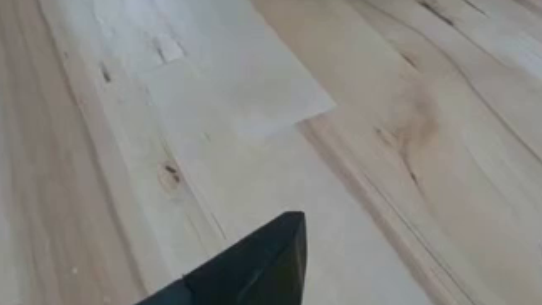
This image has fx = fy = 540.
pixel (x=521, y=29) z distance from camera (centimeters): 26
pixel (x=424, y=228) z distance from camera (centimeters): 19
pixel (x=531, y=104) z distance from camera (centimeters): 22
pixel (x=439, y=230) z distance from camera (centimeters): 19
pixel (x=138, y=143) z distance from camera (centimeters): 24
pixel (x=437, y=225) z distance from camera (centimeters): 19
